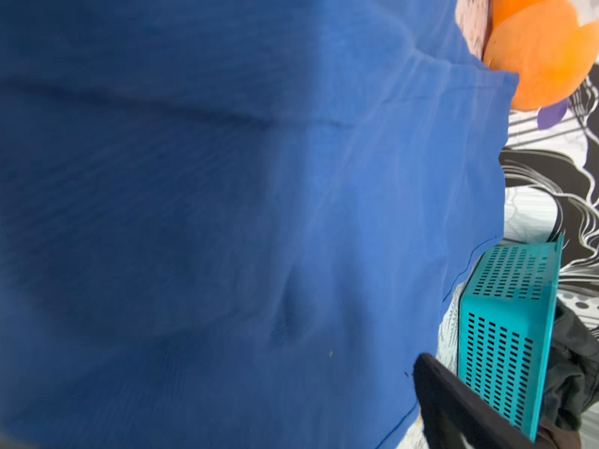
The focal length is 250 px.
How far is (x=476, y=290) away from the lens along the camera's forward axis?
0.41 metres

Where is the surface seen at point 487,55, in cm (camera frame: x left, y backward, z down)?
(-26.3, -36.4, -22.2)

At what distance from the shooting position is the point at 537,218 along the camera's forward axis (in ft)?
1.61

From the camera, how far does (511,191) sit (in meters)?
0.50

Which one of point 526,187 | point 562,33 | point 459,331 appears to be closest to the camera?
point 562,33

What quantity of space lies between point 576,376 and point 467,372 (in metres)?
0.14

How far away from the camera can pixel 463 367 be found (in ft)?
1.44

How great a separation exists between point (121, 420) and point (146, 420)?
1.1cm

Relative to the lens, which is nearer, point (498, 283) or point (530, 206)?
point (498, 283)

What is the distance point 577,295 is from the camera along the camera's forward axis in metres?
0.50

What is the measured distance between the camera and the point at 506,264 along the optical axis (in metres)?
0.44

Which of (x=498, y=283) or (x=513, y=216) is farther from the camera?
(x=513, y=216)

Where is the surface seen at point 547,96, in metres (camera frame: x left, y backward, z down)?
(-0.332, -0.350, -0.160)

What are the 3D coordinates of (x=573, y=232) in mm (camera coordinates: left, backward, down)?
(-489, -469, 14)

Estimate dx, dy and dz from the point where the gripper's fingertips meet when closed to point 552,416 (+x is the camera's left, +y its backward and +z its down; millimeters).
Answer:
(-332, -246, 183)

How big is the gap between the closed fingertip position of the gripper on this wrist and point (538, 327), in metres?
0.38

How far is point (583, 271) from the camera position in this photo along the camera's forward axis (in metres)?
0.48

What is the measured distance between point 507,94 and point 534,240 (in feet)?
1.03

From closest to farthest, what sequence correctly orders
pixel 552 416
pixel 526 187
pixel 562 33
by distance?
1. pixel 562 33
2. pixel 552 416
3. pixel 526 187

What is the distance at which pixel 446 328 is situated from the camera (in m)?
0.38

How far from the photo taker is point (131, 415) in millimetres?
76

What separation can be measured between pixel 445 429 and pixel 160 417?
9.5cm

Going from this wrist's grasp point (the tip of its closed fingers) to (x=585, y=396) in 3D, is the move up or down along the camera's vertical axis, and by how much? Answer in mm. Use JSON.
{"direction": "down", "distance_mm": 154}

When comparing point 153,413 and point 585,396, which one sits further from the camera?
point 585,396

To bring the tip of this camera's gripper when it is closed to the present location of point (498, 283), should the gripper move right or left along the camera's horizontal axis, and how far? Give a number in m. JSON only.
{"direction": "right", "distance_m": 0.310}
